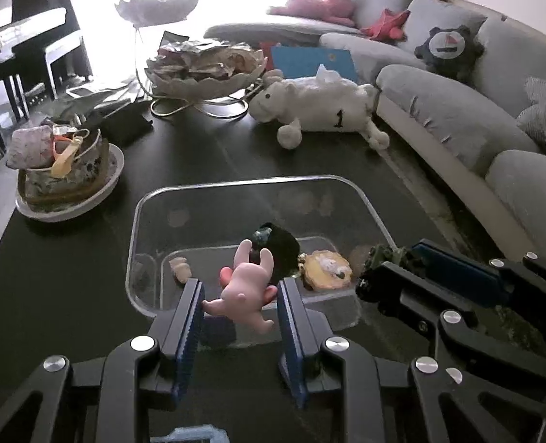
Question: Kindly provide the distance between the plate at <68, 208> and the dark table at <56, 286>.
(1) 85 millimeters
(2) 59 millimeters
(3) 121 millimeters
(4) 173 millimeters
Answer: 3

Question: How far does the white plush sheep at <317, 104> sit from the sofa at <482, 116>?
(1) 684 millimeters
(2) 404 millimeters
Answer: 1

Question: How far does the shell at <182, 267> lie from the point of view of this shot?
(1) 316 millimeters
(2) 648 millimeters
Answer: 1

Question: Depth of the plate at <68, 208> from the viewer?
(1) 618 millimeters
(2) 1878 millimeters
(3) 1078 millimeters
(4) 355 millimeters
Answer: 4

